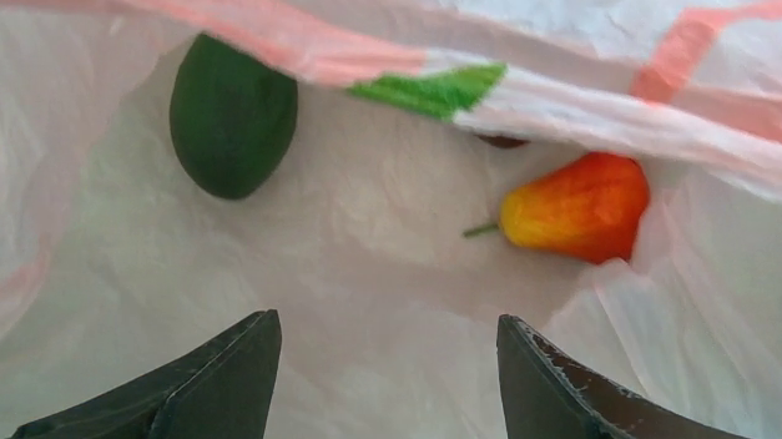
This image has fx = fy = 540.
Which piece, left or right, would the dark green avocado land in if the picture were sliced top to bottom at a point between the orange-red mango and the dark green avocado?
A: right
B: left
B
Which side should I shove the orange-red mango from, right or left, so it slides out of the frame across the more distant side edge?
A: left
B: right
B
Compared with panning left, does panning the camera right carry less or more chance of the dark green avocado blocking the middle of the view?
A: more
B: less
B
